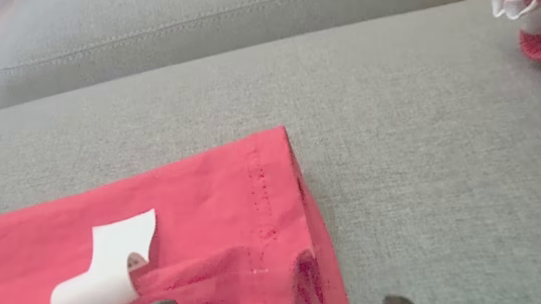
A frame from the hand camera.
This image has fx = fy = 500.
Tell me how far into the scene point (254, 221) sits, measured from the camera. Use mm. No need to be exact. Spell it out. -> one hundred seventy-five millimetres
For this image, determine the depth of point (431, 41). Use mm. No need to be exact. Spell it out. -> three hundred seven millimetres
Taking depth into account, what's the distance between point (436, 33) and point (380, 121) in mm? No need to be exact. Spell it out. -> one hundred three millimetres
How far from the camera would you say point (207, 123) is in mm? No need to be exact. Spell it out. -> two hundred seventy-two millimetres
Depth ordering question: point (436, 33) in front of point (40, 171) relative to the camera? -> no
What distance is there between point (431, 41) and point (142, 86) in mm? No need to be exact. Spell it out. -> one hundred eighty-one millimetres
